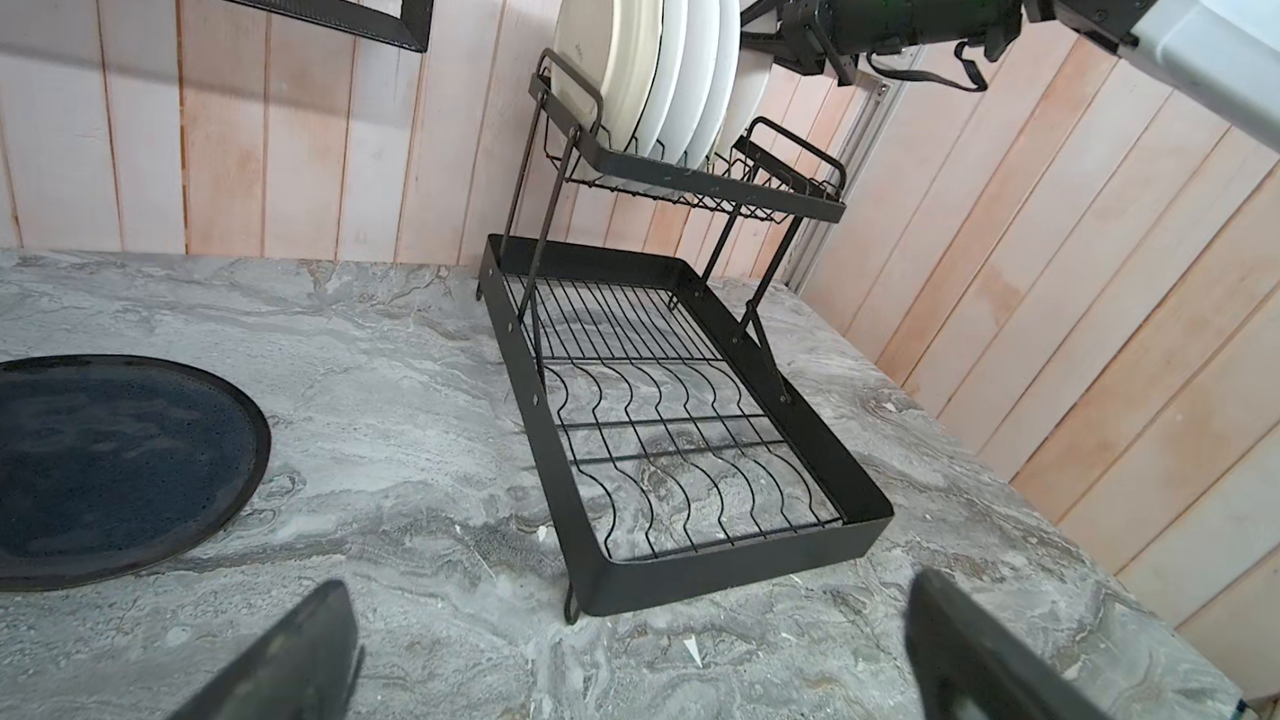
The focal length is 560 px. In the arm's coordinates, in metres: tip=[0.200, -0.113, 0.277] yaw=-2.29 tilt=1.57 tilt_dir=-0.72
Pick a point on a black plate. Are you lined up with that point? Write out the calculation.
Black plate: at (47, 473)
Where the gripper would land if it went straight down: below the picture
Gap right in the picture ≈ -0.289 m
Gap up in the picture ≈ 0.199 m
Picture right, in the arm's axes = (cos(yaw), sin(yaw)) = (cos(-2.29), sin(-2.29)) = (-0.659, -0.752)
Picture up, in the arm's axes = (-sin(yaw), cos(yaw)) = (0.752, -0.659)
Move = gap right * picture right + gap up * picture up = -0.289 * (-0.659, -0.752) + 0.199 * (0.752, -0.659) = (0.340, 0.086) m
Target = tip + move = (0.200, -0.113) + (0.340, 0.086) = (0.540, -0.027) m
Length of the move = sqrt(0.340^2 + 0.086^2) = 0.351 m
Lined up (within 0.02 m)? 0.351 >= 0.02, so no
